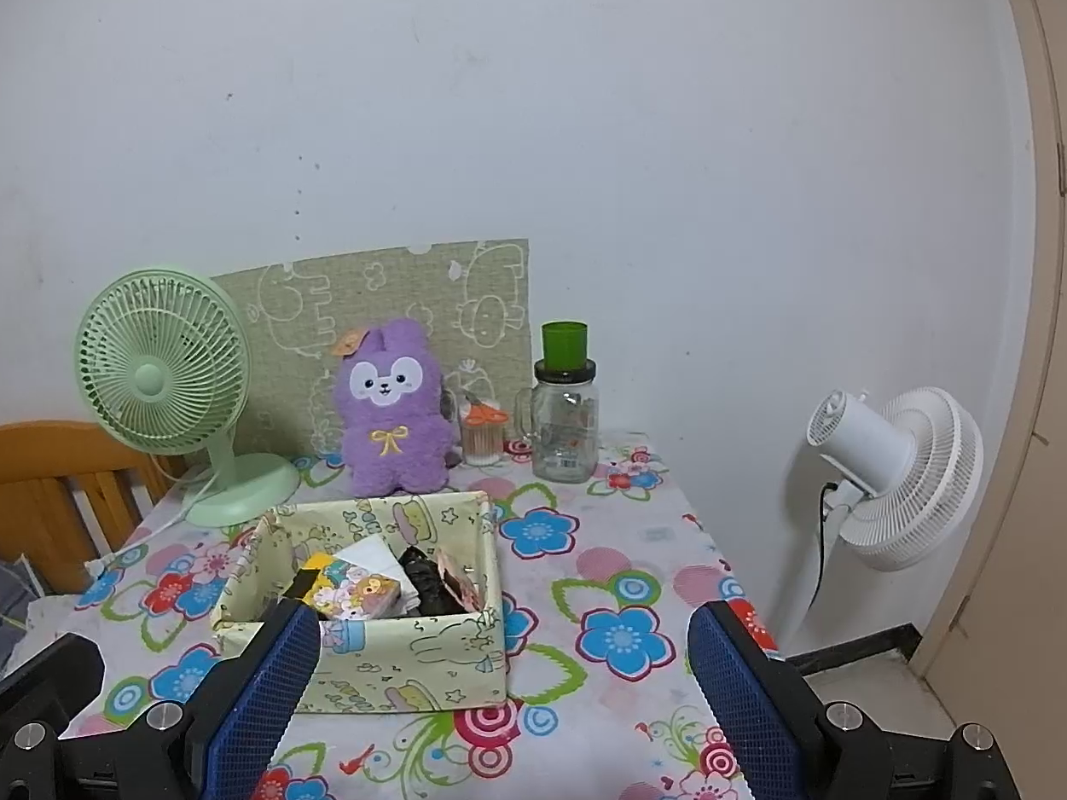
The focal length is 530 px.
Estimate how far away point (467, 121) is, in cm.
56.0
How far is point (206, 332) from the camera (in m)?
0.46
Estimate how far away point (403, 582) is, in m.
0.38
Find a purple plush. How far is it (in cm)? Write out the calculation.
Pixel: (385, 394)
Endpoints: (341, 417), (439, 401)
Size in pixels = √((439 - 341)² + (417 - 401)²) = 99 px
Actual size ≈ 12.3 cm
Distance from the camera = focal length · actual size / size in pixels = 530 · 12.3 / 99 = 65.8 cm
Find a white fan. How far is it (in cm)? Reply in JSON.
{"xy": [912, 460], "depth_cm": 57.7}
